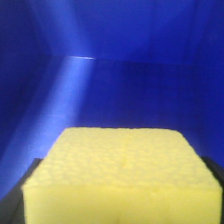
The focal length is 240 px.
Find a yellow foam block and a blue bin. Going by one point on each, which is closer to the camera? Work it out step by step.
Yellow foam block: at (120, 179), depth ≈ 7.3 cm
Blue bin: at (125, 87), depth ≈ 44.7 cm
Comparison: 7.3 < 44.7
Closer: yellow foam block
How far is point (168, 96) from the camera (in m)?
0.434
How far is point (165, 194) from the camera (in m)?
0.070
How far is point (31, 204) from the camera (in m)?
0.068
